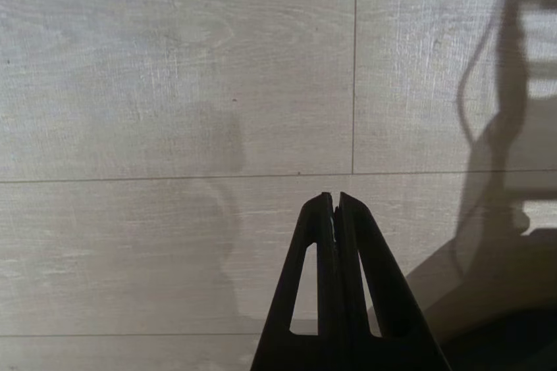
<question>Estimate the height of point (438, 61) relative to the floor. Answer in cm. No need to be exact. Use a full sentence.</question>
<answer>Point (438, 61) is 0 cm above the floor.</answer>
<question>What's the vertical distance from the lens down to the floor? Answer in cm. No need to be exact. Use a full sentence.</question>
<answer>The camera is 44 cm above the floor.</answer>
